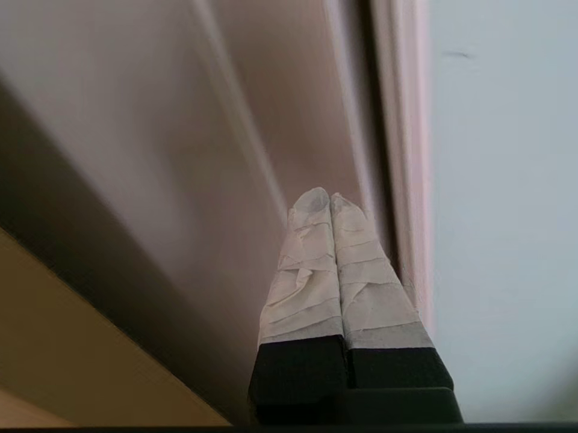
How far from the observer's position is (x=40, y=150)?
187 millimetres

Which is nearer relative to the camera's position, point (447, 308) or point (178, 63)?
point (178, 63)

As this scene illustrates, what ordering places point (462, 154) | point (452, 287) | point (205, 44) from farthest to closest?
point (452, 287) > point (462, 154) > point (205, 44)

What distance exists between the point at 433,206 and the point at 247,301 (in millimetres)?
140

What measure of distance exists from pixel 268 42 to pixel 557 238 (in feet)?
0.817

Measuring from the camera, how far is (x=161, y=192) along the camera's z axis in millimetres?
205

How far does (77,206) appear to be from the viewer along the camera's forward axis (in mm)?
210

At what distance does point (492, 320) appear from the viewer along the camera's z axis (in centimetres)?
35.4

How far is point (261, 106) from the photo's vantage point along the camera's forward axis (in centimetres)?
17.9

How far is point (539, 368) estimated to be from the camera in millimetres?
424

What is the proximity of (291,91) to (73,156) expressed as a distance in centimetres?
11.0

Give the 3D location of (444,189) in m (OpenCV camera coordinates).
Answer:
(0.098, -0.017, 0.247)

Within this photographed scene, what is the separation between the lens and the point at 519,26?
0.589ft

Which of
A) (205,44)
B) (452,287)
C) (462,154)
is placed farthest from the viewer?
(452,287)

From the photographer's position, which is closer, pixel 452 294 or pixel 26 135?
pixel 26 135

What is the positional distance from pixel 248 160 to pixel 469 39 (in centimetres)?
11.8

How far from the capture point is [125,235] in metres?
0.224

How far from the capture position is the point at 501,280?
12.32 inches

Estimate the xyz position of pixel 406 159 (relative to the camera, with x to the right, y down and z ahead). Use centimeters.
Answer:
(6.7, -3.3, 22.6)

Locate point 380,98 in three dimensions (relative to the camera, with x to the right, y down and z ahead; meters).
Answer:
(0.046, -0.059, 0.199)

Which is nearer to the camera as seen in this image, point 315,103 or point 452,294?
point 315,103

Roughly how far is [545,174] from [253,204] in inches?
7.07

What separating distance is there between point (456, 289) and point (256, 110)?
23.5 cm
